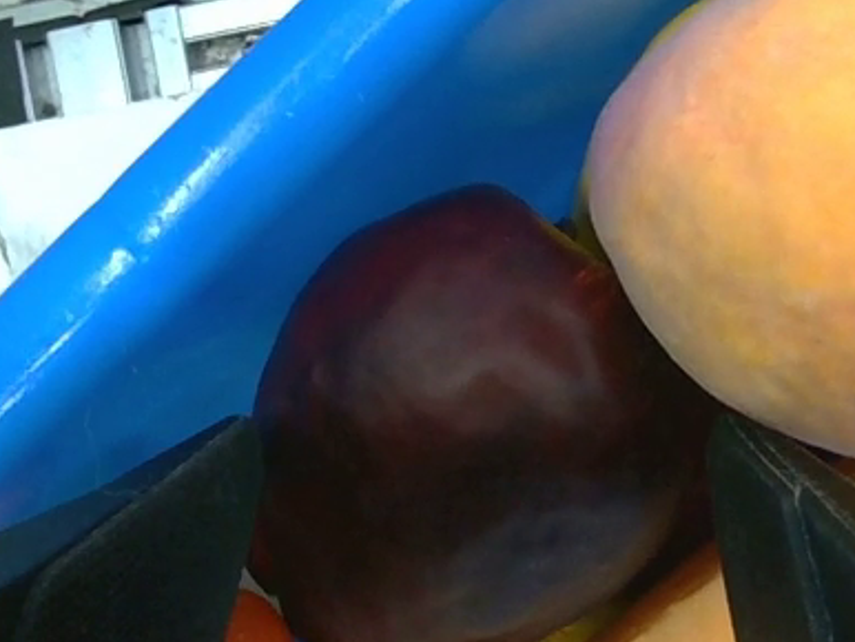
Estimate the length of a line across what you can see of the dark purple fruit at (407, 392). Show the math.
Actual span: about 6.3 cm
Edges: (315, 272), (577, 613)
Span in pixels = sqrt((577 - 315)^2 + (613 - 272)^2) = 430 px
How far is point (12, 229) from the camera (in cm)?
26.2
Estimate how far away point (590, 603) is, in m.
0.147
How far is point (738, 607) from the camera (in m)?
0.131
